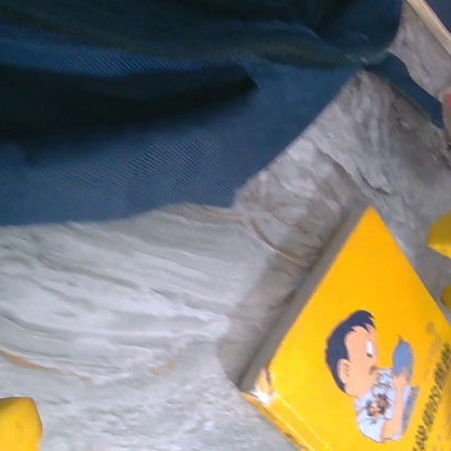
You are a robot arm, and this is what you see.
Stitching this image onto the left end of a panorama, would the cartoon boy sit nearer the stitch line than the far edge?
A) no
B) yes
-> B)
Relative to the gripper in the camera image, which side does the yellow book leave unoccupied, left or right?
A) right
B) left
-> B)
